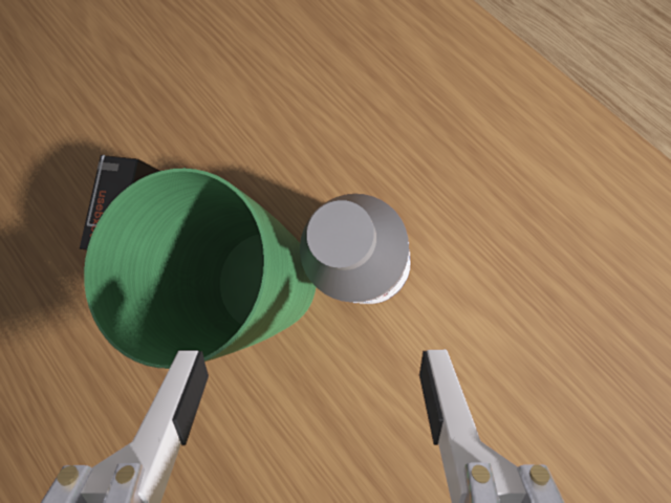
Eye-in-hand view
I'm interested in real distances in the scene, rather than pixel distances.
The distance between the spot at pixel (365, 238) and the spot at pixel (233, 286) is 7 inches.
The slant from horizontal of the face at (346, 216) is 0°.
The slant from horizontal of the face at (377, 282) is 57°.
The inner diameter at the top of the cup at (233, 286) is 4 inches.
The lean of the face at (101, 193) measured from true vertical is 90°.
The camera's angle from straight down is 13°.
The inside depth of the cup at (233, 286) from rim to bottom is 5 inches.
